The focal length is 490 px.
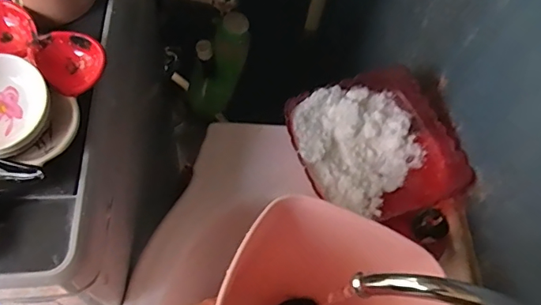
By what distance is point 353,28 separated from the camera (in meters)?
1.06

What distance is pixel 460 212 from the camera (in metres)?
0.68

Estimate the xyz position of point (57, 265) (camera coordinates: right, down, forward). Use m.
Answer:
(-0.188, 0.099, 0.404)

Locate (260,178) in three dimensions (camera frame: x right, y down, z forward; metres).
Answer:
(-0.020, 0.035, 0.678)

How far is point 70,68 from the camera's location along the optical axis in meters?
0.42

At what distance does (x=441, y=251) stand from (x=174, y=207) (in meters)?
0.34

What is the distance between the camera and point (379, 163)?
2.303ft

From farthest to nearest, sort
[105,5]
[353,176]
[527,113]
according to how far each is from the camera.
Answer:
[353,176] → [527,113] → [105,5]

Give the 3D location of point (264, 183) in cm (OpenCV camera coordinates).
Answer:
(-1.4, 4.1, 67.6)

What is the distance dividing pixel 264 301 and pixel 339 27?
633 mm

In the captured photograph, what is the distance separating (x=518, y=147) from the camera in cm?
57.9

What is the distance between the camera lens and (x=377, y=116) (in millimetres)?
699

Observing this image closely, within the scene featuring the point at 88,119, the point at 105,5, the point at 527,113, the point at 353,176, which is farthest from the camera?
the point at 353,176

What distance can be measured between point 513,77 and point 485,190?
0.14 meters

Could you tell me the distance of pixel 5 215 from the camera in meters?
0.40

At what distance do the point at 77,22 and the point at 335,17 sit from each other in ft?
2.20

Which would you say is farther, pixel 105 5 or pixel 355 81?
pixel 355 81

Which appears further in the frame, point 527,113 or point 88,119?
point 527,113

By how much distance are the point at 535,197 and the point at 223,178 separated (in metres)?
0.35

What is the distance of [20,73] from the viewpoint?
14.90 inches

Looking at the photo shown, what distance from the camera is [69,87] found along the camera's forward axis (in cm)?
41.4

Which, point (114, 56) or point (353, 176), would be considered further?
point (353, 176)

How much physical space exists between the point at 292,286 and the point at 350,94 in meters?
0.27
